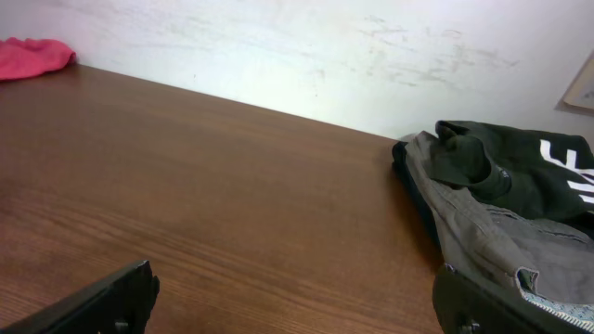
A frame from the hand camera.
Fingertips: closer than 21 inches to the grey garment at (499, 245)? Yes
What's the forward offset of the black garment at (524, 170) from the fingertips along the tool axis, in inches? Round it. Number only. 10
Left of the end effector or right of it, where's the black garment at (524, 170)? right
